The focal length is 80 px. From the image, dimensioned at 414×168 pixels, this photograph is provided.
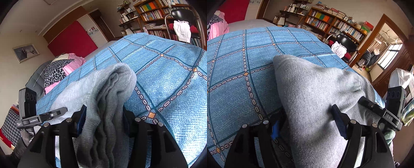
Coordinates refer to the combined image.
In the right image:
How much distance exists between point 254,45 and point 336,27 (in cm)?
191.5

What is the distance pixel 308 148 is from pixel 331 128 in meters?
0.042

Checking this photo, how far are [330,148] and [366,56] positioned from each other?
3755 millimetres

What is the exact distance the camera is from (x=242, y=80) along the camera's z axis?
133 millimetres

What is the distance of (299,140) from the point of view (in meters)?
0.074

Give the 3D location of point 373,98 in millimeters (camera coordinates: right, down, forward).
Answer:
(170, 35, 160)

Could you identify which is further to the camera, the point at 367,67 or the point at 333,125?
the point at 367,67

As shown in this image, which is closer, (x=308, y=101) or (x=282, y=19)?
(x=308, y=101)

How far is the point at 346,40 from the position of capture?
1.179 metres

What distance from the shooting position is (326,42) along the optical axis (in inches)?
48.42

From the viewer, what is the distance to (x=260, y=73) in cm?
16.7

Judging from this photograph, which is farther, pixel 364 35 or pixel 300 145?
pixel 364 35

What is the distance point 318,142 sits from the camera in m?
0.076

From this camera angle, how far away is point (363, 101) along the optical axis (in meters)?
0.146

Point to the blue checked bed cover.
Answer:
[239, 64]

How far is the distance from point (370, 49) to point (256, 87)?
5193mm

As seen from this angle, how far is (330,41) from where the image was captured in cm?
108.9

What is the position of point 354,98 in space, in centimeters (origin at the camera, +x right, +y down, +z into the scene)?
(8.9, 2.8, 13.8)
